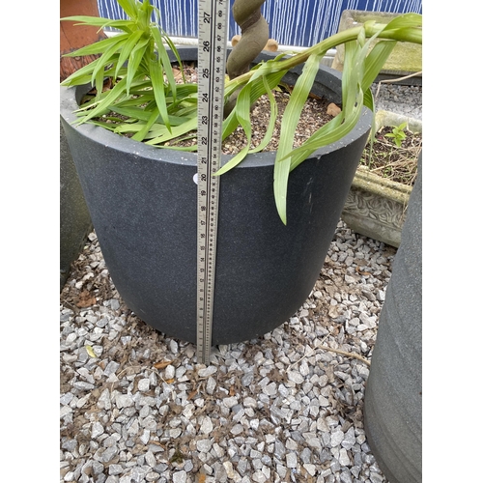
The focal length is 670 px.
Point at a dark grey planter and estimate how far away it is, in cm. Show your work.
Position in the image: (246, 225)
Edge pixels: (90, 211), (330, 237)
Size in pixels = sqrt((330 - 90)^2 + (237 - 211)^2) = 241 px
Physical size: about 44.9 cm
Depth = focal length * physical size / size in pixels = 670 * 44.9 / 241 = 124.8 cm
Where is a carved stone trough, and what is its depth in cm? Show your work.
Position in the image: (379, 195)
Edge pixels: (371, 237), (394, 113)
Size in pixels = sqrt((394 - 371)^2 + (237 - 113)^2) = 126 px
Physical size: about 33.1 cm
Depth = focal length * physical size / size in pixels = 670 * 33.1 / 126 = 176.0 cm
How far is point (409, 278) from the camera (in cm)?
108.9
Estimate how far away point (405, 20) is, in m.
1.045
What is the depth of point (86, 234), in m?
1.798
